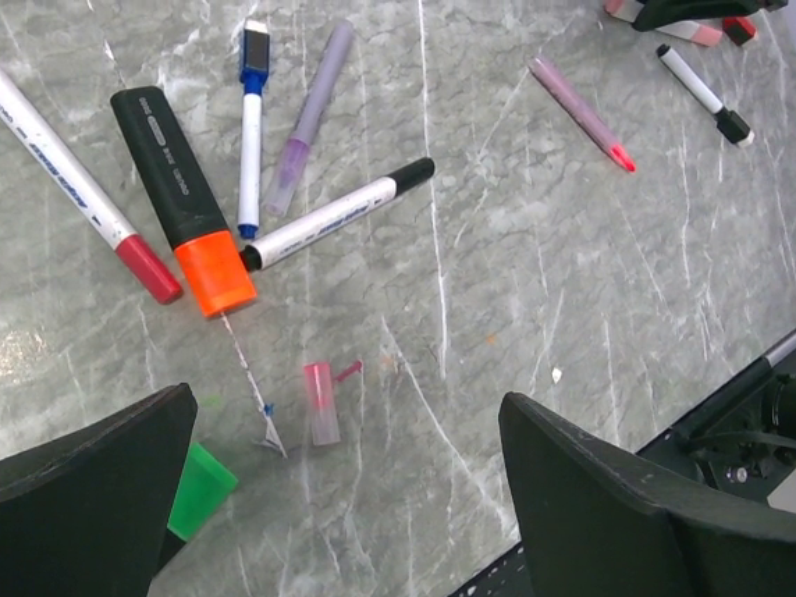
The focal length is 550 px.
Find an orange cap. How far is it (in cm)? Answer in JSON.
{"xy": [219, 279], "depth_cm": 24.0}
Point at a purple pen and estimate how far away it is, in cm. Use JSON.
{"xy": [543, 68], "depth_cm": 36.1}
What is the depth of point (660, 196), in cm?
39.8
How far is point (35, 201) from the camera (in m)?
0.227
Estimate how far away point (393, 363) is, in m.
0.288
